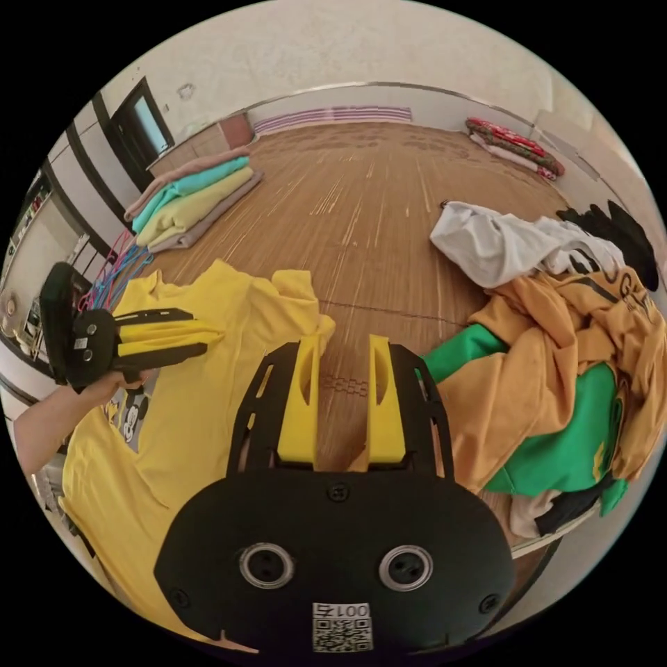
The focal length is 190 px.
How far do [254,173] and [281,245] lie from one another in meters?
0.428

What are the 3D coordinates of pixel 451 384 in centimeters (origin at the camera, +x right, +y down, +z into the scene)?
(9.7, 3.7, 14.2)

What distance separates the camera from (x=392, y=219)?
0.323 m

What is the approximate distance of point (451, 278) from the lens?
25.2 centimetres

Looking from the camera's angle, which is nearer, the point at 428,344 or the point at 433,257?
the point at 428,344

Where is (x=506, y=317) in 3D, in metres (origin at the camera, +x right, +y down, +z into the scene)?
(0.216, -0.028, 0.189)

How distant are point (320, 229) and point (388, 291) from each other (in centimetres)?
18.7

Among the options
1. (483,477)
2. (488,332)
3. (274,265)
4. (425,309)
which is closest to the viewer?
(483,477)

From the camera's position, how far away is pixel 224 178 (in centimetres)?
38.7

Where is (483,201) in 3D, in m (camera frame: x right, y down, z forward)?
(0.388, -0.355, 0.340)

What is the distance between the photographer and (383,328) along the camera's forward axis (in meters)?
0.232

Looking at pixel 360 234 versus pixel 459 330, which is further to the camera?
pixel 360 234

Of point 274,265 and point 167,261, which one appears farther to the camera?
point 167,261

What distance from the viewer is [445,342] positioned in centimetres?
21.3

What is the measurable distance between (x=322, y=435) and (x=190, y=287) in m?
0.342

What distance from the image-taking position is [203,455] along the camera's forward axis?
176 millimetres

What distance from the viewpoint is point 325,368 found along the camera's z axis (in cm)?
21.8

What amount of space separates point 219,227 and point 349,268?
0.383 metres

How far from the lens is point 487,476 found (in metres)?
0.112

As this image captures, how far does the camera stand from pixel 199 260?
0.350 m

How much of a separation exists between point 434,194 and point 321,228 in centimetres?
30.6

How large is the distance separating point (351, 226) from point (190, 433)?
0.413m

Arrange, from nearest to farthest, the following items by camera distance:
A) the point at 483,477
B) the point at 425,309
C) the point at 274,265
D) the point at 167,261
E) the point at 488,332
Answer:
the point at 483,477 < the point at 488,332 < the point at 425,309 < the point at 274,265 < the point at 167,261
